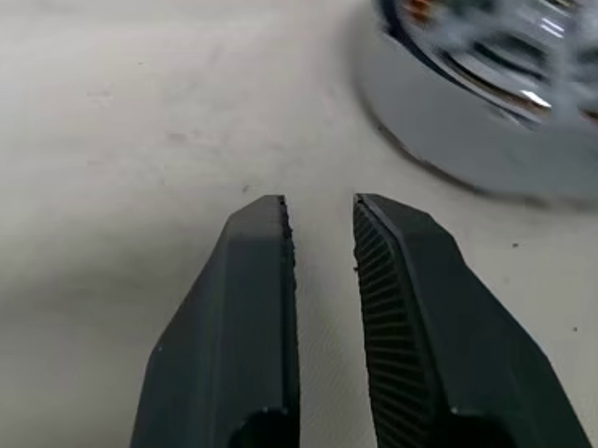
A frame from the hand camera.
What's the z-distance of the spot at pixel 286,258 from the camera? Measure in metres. 0.077
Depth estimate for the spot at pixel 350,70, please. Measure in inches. 6.9
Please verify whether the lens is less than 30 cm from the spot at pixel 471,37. yes
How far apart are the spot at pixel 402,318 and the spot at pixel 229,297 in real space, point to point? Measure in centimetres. 1.9
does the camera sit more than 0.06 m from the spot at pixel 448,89 yes
